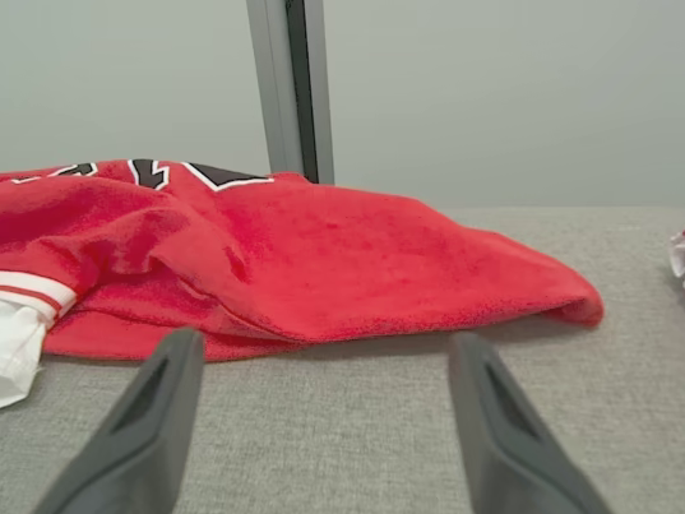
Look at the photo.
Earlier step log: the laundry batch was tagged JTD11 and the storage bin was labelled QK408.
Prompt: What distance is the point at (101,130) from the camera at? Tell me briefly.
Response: 27.4 in from the camera.

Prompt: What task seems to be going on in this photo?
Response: The gripper seems to be about to handle a piece of fabric, perhaps to move or fold it.

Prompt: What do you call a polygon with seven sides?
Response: A heptagon

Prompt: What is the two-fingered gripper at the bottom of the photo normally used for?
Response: It is used for grasping and moving objects.

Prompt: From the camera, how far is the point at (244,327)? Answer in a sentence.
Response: I'd say 9.8 in.

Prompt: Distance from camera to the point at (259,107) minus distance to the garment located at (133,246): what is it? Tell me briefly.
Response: Close to 15.6 in.

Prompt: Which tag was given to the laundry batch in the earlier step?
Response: JTD11

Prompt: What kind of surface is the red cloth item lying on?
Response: A grey fabric-like surface

